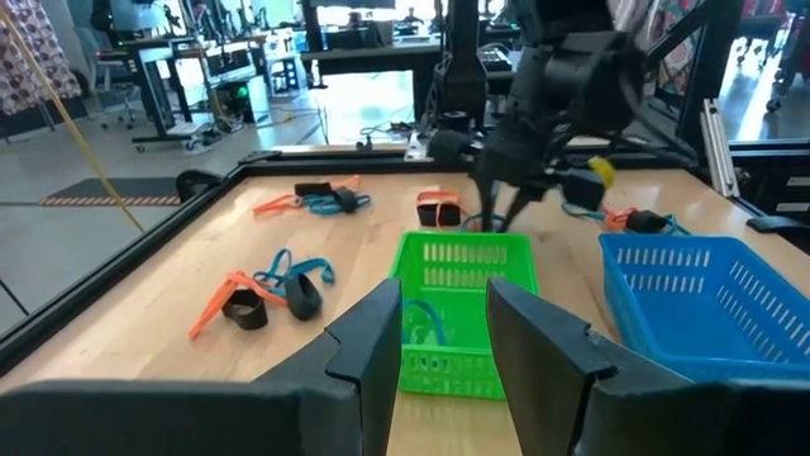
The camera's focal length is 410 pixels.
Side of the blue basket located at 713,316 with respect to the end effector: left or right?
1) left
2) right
2
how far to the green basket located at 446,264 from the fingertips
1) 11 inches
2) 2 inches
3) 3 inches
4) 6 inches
1
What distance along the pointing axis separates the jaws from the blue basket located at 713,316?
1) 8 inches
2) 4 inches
1
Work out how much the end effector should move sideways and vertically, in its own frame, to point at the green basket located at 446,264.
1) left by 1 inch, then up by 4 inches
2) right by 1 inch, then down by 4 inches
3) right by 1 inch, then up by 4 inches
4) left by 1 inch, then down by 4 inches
2
